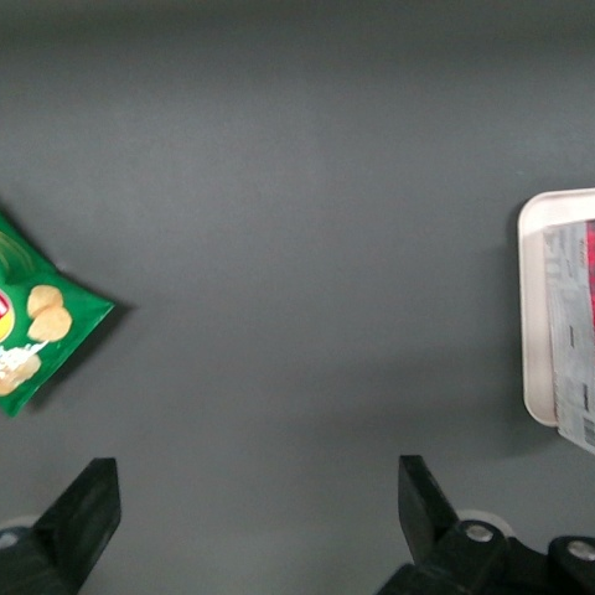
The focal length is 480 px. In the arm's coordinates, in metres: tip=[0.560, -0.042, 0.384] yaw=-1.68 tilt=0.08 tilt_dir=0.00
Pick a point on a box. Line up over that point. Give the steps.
Box: pixel (585, 251)
Going straight down, the gripper lands at: (280, 322)
Error right in the image ≈ 0.297 m
Error up in the image ≈ 0.075 m
Image right, in the arm's axes = (cos(yaw), sin(yaw)) = (cos(-1.68), sin(-1.68)) = (-0.109, -0.994)
Image up, in the arm's axes = (-sin(yaw), cos(yaw)) = (0.994, -0.109)
Move = error right * image right + error up * image up = 0.297 * (-0.109, -0.994) + 0.075 * (0.994, -0.109) = (0.042, -0.303) m
Target = tip + move = (0.560, -0.042) + (0.042, -0.303) = (0.602, -0.345) m
Length of the move = sqrt(0.042^2 + (-0.303)^2) = 0.306 m
Lined up already (within 0.02 m)? 0.306 >= 0.02, so no
